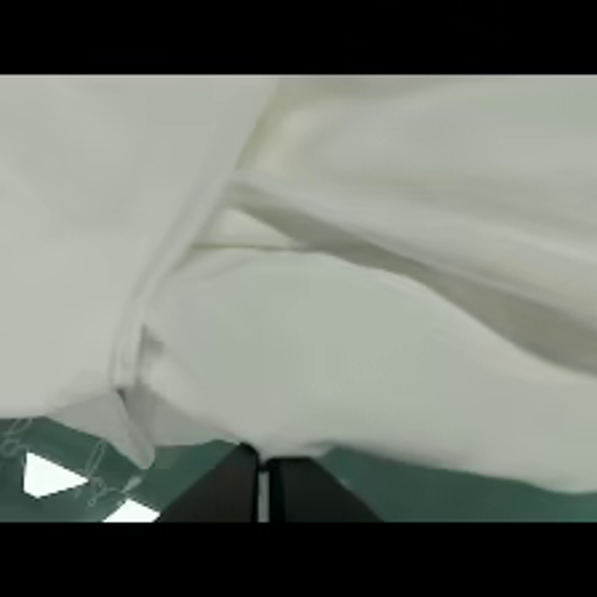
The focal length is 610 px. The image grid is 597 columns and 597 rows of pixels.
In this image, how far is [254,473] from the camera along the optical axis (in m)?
0.16

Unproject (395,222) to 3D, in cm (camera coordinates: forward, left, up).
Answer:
(25.9, -5.8, 4.6)

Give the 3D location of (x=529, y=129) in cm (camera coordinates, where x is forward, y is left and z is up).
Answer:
(22.4, -9.8, 7.4)

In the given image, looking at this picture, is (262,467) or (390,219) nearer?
(262,467)

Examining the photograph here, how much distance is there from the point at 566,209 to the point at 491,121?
43 millimetres

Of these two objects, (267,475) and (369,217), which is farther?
(369,217)

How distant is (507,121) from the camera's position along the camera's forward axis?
0.23m

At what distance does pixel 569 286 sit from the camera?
0.756 feet

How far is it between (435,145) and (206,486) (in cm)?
16.7

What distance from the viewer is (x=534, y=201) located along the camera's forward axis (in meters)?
0.23

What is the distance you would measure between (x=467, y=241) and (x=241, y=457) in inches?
5.34

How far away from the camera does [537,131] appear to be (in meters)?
0.22

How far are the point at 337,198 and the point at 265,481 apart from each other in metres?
0.14

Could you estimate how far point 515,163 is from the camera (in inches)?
8.90

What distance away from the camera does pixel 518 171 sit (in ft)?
0.74

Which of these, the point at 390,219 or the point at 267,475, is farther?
the point at 390,219

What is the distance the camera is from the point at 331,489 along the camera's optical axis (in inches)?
5.87

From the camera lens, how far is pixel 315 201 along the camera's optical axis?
0.27 metres

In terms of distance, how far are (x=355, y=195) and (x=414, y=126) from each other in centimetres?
3.7

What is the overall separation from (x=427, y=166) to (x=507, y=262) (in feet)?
0.16

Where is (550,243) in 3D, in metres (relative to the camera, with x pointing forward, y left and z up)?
(0.231, -0.110, 0.033)
